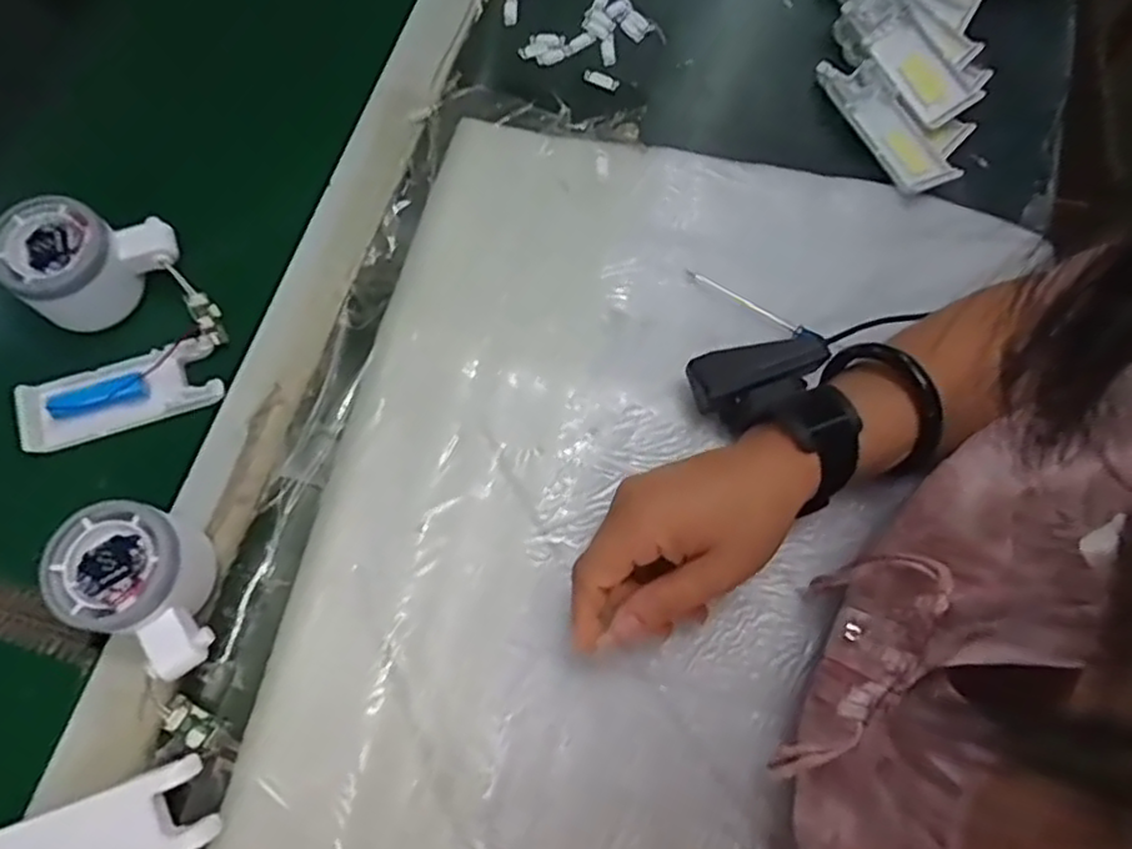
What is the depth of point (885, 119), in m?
0.483
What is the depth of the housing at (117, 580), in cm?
35.6
